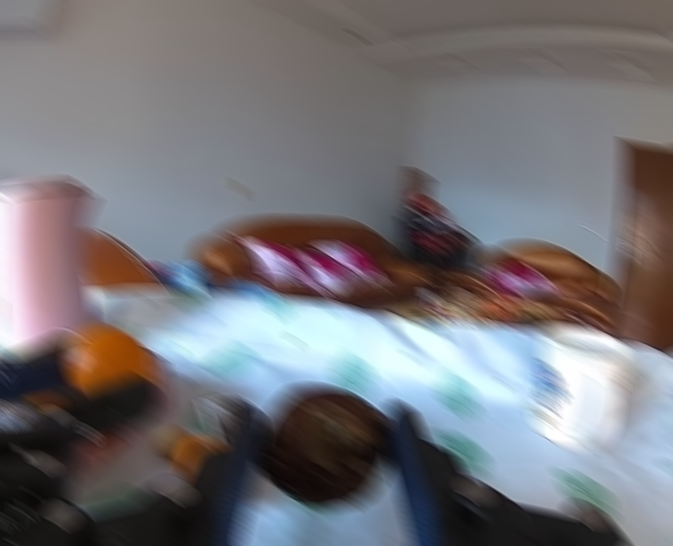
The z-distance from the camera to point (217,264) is 264 cm.
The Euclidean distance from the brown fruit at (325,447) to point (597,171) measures 445 cm.
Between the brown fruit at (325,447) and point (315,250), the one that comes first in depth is the brown fruit at (325,447).
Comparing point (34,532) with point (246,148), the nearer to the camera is point (34,532).
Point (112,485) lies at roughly 21 cm from the camera.
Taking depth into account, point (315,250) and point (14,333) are 291 cm apart.
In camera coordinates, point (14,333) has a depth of 38 cm.
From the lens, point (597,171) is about 340 cm away.
